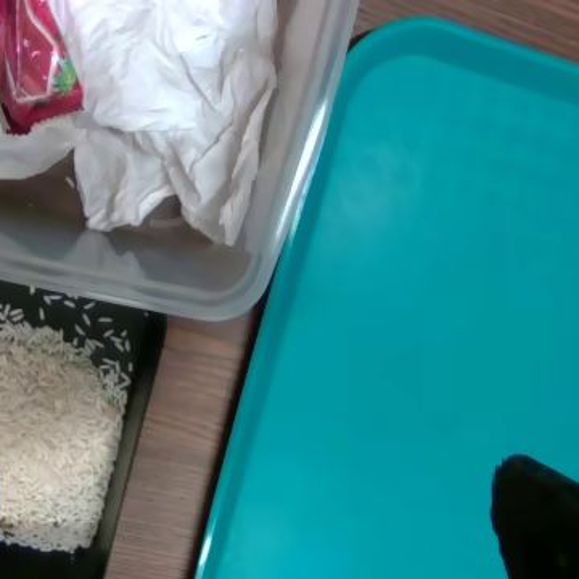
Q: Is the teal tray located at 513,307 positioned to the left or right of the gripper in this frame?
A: Right.
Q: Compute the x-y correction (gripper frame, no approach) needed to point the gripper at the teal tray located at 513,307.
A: Right by 155 mm, down by 68 mm.
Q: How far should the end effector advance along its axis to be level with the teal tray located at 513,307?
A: 194 mm.
